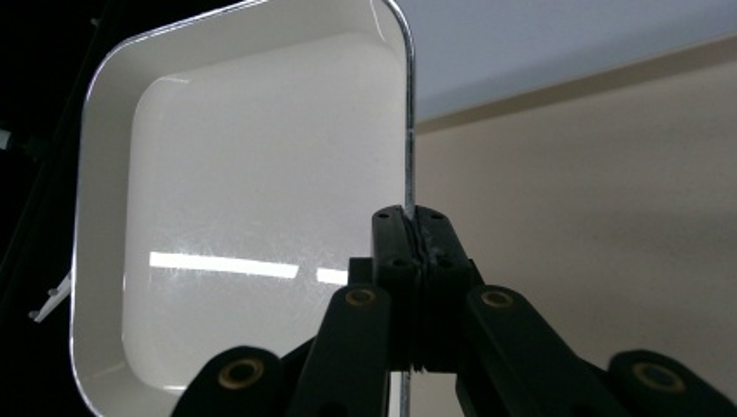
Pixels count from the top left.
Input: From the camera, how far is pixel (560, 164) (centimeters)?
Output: 20.7cm
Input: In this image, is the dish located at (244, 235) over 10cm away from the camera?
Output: Yep
